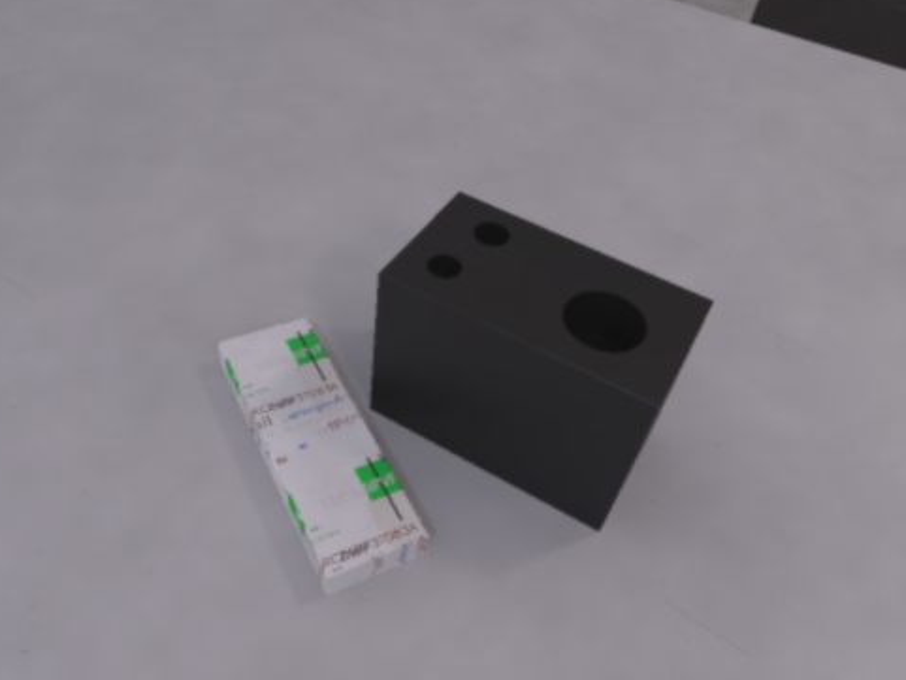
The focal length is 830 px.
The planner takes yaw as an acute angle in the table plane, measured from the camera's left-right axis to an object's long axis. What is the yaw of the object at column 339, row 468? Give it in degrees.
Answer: 61 deg
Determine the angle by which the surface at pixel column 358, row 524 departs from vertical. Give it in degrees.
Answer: 90 deg
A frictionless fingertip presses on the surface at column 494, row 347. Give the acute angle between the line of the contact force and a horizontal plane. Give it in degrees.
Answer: 0 deg
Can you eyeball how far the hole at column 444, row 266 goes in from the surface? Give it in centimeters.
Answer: 0.8 centimetres
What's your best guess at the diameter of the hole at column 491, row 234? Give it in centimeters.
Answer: 1.4 centimetres
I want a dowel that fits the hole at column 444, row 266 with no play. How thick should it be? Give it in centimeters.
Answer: 1.3 centimetres
